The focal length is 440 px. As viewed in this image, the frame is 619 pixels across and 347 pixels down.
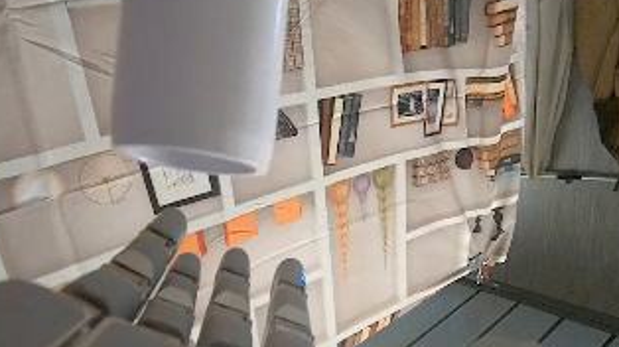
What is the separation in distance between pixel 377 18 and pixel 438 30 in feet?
0.556

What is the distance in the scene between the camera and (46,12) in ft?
1.650

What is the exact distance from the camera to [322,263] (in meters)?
0.822

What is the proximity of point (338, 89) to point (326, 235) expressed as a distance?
9.44 inches

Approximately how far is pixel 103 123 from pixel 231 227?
0.784ft

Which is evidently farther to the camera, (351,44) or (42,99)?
(351,44)

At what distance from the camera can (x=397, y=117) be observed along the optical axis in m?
0.897

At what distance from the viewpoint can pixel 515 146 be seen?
3.857 feet

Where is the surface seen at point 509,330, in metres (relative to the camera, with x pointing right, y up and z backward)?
(0.890, -0.661, -1.995)

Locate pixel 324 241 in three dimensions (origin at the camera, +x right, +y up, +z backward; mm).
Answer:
(24, -121, -818)

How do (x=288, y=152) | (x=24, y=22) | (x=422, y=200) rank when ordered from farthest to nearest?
(x=422, y=200)
(x=288, y=152)
(x=24, y=22)

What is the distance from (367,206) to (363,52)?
0.260 meters

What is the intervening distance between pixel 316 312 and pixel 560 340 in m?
1.562

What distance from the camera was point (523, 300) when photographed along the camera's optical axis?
2.166 m

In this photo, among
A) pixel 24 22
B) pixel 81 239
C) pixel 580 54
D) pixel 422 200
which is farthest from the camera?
pixel 580 54

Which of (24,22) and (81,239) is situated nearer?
(24,22)

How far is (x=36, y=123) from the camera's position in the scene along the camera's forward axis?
50.3 centimetres

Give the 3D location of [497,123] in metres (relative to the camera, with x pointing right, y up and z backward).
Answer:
(0.435, 0.099, -1.113)

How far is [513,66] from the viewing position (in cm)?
110.9

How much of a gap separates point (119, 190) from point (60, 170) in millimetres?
76

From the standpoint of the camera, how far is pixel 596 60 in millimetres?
1714

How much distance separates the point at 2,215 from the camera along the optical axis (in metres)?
0.487

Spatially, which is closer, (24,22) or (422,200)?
(24,22)
